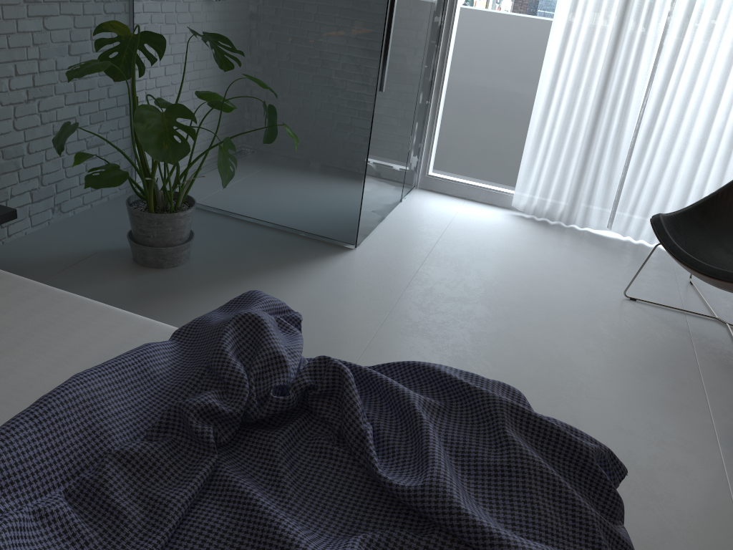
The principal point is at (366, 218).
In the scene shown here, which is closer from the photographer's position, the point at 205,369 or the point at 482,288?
the point at 205,369

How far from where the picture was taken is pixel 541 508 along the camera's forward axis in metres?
1.06

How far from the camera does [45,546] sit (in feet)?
3.08

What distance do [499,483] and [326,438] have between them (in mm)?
330

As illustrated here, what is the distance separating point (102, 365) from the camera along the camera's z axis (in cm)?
125

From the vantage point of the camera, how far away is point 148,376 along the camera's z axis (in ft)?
4.26

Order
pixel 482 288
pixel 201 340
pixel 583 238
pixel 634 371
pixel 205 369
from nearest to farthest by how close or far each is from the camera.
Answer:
pixel 205 369 → pixel 201 340 → pixel 634 371 → pixel 482 288 → pixel 583 238

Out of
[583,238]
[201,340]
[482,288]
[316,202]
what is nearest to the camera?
[201,340]

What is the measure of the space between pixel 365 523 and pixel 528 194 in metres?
3.29

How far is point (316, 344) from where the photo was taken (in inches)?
97.0

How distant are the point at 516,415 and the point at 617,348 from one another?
1.72 metres

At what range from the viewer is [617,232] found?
3968 millimetres

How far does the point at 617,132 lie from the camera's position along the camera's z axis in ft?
12.3

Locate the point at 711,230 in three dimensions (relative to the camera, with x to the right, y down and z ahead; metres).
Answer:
(1.73, 0.06, 3.16)

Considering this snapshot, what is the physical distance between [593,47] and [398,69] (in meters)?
1.25

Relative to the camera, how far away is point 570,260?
355 cm

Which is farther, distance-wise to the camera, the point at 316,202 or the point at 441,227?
the point at 441,227

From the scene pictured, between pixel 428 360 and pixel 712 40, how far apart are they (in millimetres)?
2487

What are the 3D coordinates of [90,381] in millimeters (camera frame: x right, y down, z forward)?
(-522, 308, 1195)

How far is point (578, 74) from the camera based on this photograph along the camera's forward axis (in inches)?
146

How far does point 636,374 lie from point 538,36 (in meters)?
2.19

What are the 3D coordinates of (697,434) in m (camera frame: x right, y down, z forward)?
(1.17, 0.77, 2.24)

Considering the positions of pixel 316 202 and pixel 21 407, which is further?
pixel 316 202
